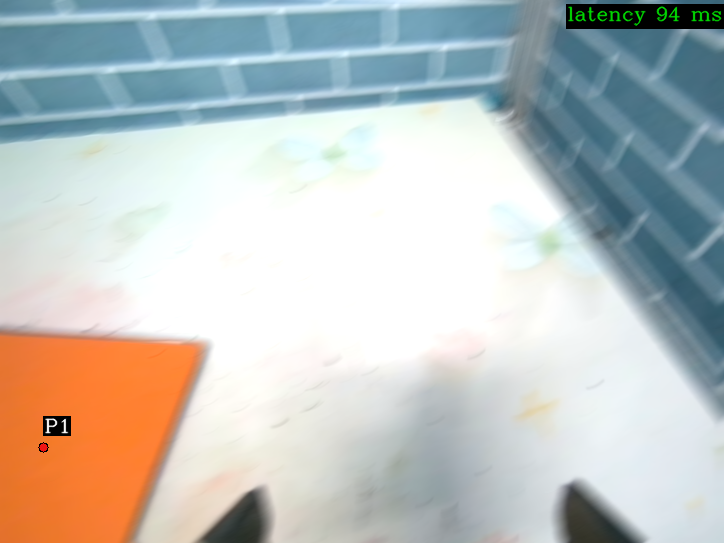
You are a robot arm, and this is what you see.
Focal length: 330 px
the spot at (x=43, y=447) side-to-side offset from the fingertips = 210 mm to the left
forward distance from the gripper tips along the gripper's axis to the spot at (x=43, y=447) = 80 mm
